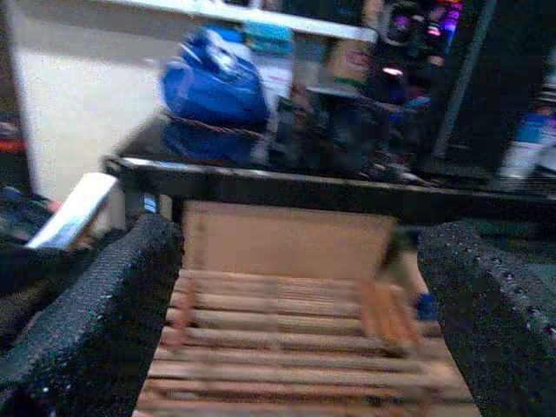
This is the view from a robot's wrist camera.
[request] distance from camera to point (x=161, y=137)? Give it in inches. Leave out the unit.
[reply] 33.0
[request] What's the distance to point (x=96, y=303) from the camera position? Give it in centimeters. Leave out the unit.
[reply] 6.2
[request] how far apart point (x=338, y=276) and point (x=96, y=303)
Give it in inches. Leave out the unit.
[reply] 32.9
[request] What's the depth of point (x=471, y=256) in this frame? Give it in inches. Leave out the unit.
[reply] 3.1
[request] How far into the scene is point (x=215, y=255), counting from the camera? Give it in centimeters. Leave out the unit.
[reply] 81.9
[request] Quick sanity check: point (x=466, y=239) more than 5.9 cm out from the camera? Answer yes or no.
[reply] yes
